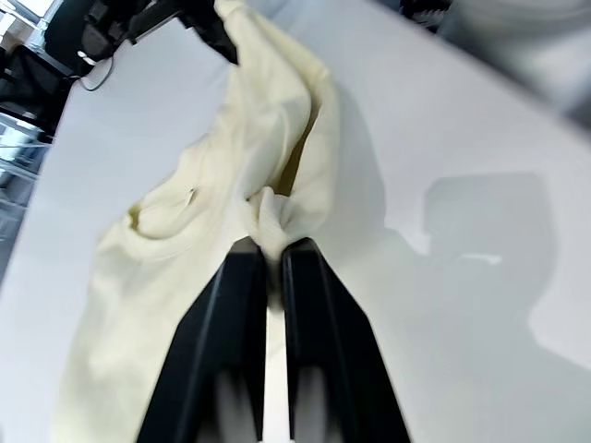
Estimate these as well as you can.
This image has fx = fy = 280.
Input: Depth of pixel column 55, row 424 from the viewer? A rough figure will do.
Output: 25 cm
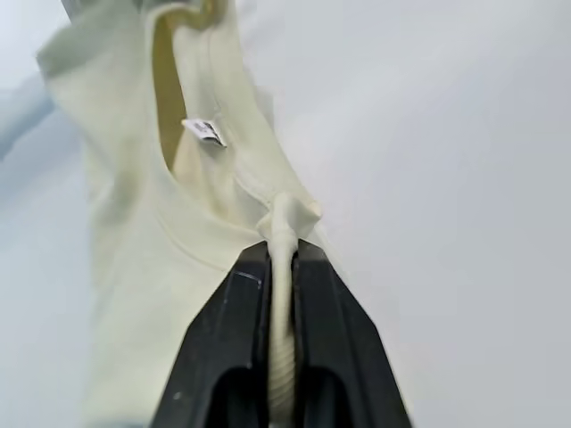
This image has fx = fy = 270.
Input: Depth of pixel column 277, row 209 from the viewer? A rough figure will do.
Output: 10 cm
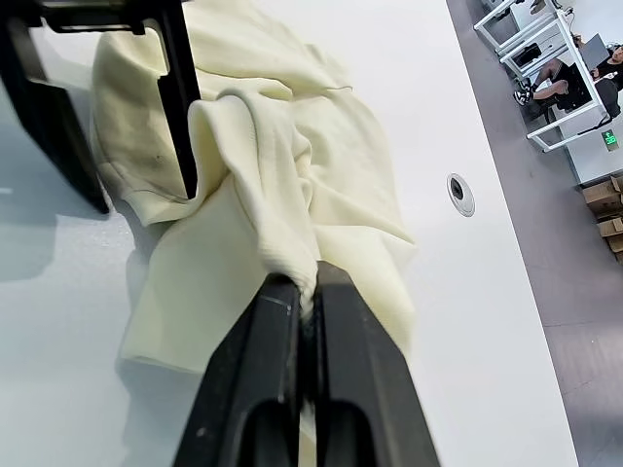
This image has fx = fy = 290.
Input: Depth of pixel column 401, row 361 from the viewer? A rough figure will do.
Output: 6 cm
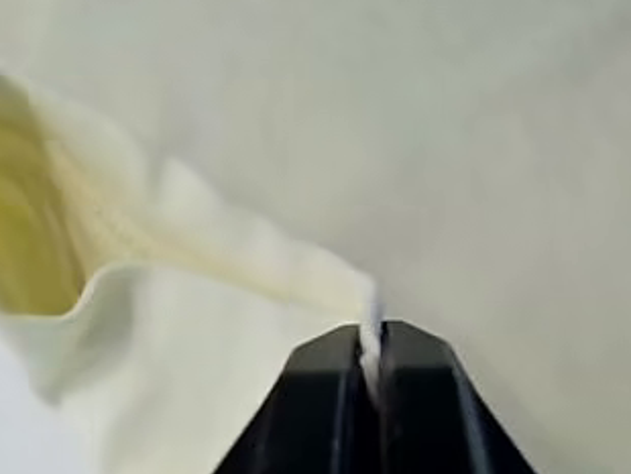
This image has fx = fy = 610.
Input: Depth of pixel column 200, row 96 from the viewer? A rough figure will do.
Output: 20 cm
